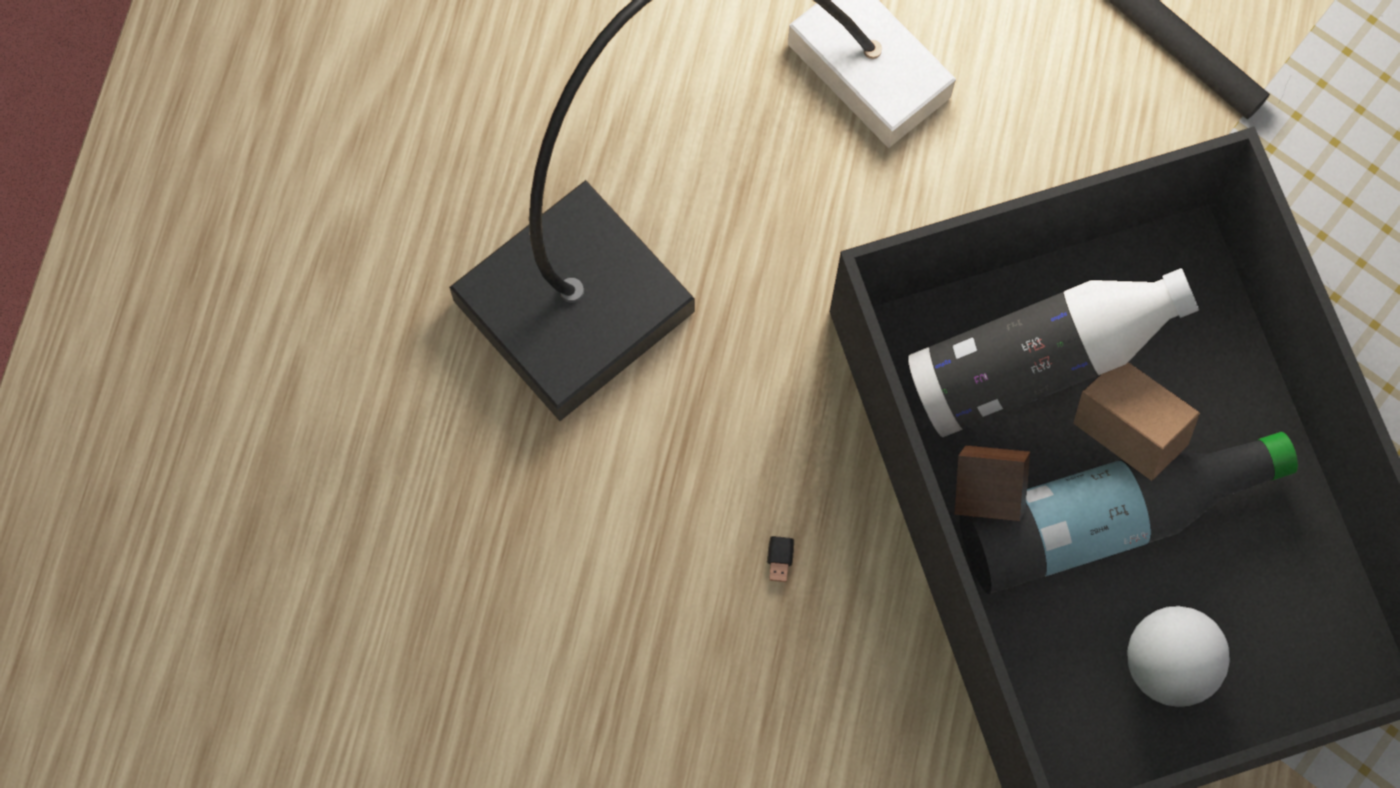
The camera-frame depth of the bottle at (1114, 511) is 144 cm.
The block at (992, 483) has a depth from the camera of 140 cm.
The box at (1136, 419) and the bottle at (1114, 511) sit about 6 cm from each other.
